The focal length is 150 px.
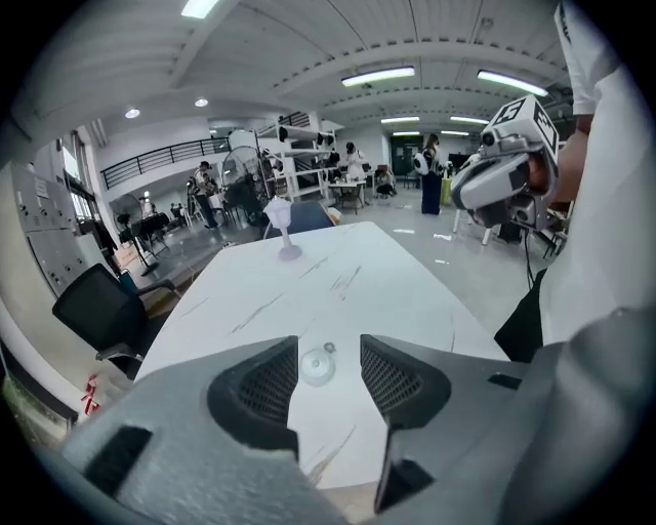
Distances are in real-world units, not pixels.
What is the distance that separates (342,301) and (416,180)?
662.7 centimetres

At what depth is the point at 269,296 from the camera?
13.66 inches

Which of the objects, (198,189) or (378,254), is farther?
(198,189)

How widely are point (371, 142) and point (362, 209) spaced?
3.122 metres

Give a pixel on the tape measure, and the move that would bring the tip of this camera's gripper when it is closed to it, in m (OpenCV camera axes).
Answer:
(316, 366), offset (-0.024, 0.103, 0.092)

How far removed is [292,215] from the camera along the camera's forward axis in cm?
92.0

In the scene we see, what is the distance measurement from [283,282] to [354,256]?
20.9cm

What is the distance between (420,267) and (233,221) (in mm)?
3973

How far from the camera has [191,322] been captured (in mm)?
292

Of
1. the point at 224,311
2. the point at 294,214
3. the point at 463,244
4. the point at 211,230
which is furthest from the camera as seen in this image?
the point at 211,230

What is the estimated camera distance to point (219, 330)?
0.891 feet

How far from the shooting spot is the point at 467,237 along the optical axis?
6.222 ft

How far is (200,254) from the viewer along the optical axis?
78.75 inches

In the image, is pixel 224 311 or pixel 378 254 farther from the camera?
pixel 378 254

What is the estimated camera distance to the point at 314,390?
173mm

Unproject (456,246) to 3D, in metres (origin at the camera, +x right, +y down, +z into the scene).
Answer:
(1.775, -0.194, 1.759)

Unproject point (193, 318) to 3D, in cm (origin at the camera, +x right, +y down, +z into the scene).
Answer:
(-33.6, 14.5, 30.3)

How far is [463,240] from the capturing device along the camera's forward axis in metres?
1.855
